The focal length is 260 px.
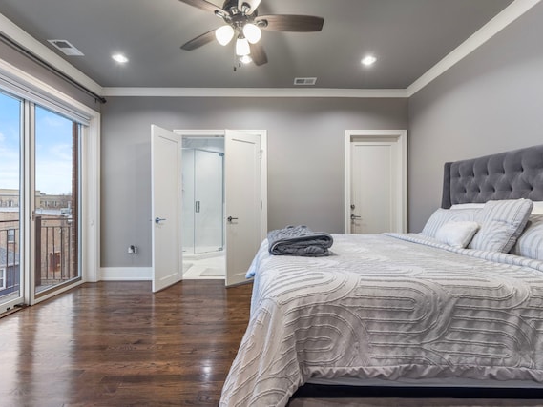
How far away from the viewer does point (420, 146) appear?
355 cm

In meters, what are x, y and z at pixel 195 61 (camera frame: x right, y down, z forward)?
(-0.86, -1.60, 2.88)

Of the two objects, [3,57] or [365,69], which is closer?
[3,57]

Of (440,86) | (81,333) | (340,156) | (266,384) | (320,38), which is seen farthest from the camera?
(340,156)

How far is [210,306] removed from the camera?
8.78ft

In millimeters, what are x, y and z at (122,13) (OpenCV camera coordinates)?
(-1253, -1594, 2127)

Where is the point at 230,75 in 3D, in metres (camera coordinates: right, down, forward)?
(-0.52, -1.60, 3.22)

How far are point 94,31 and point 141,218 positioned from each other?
2.24 meters

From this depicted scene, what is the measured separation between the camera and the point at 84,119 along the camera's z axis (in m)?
3.36

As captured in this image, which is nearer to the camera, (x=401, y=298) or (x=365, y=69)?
(x=401, y=298)

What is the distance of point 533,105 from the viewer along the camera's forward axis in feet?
6.66

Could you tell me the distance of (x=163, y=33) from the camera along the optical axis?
2398 mm

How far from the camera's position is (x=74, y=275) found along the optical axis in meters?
3.41

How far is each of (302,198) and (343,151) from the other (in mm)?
893

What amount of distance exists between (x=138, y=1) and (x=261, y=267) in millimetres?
2247

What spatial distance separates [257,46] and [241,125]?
1548 millimetres

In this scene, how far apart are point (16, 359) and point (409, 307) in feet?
8.15

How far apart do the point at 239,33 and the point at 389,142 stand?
2.77 metres

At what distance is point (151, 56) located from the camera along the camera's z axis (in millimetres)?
2775

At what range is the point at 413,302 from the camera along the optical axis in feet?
3.43

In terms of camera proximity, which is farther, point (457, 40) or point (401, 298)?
point (457, 40)

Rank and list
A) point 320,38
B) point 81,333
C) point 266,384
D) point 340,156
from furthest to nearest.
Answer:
point 340,156 > point 320,38 > point 81,333 > point 266,384

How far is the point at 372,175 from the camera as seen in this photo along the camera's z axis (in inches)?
154
